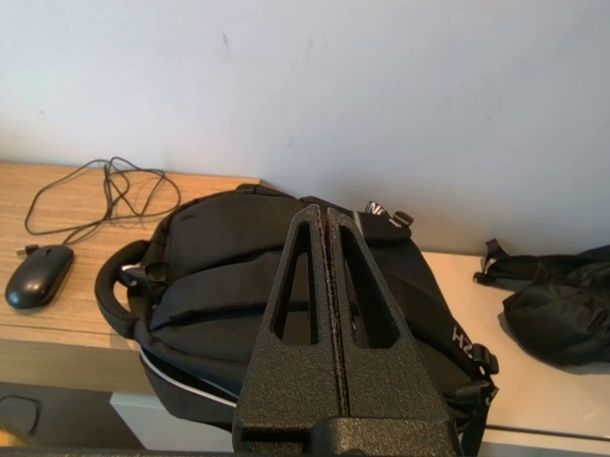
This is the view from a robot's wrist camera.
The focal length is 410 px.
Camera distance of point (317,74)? approx. 66.0 cm
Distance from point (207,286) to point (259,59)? approx. 38.0 cm
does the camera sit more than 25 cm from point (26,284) yep
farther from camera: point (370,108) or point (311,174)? point (311,174)
